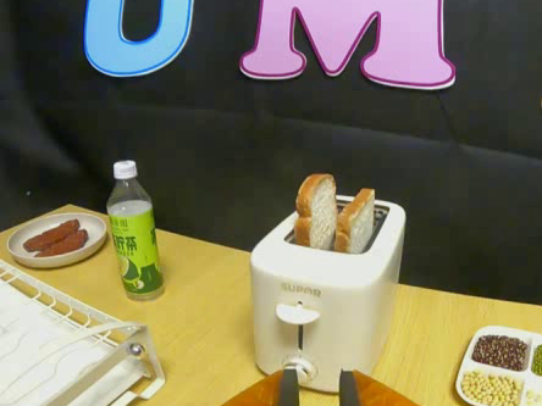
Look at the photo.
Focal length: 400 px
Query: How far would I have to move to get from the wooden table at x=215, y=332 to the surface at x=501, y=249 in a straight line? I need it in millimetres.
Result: 491 mm or so.
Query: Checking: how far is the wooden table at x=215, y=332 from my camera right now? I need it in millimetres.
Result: That's 472 mm.
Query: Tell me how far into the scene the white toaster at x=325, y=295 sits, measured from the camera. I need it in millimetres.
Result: 317 mm from the camera.
